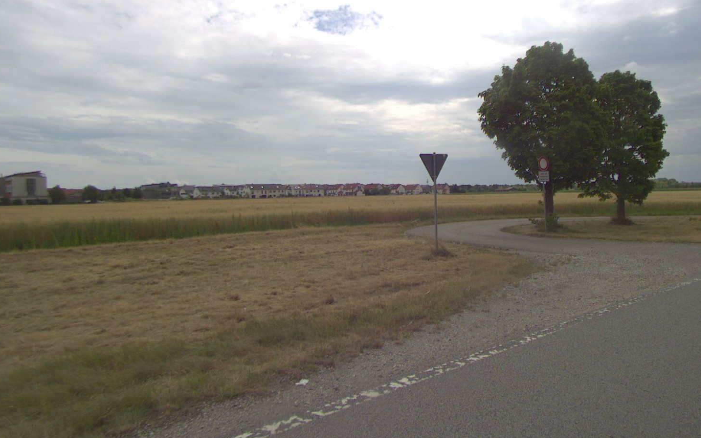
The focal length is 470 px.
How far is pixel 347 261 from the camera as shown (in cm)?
1162

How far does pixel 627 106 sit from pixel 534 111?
505 cm

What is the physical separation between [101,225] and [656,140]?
25268 millimetres

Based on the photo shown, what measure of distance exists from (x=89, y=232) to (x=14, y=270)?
25.9 ft

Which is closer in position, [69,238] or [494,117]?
[69,238]

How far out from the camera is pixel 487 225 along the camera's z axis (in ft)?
83.3

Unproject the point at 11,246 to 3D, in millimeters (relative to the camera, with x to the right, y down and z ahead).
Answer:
(-11419, 872, 17046)

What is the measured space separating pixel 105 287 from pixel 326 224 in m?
16.1

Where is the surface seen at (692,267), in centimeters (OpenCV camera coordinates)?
(718, 99, 954)

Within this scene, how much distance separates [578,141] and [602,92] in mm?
6178

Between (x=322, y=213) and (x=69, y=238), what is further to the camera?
(x=322, y=213)

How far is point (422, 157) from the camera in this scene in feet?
40.8

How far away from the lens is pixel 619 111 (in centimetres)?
2466

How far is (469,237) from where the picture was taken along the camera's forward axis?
58.7ft

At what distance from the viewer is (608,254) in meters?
11.9

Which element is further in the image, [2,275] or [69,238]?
[69,238]

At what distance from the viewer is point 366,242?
1644cm

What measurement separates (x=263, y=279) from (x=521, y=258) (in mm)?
6024

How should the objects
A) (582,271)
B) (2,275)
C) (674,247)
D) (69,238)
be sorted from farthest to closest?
(69,238) → (674,247) → (2,275) → (582,271)

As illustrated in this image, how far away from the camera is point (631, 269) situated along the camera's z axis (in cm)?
953

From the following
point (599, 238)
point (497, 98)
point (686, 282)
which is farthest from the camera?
point (497, 98)

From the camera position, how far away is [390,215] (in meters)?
29.0

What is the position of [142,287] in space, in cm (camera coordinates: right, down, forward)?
(-383, 121, 919)
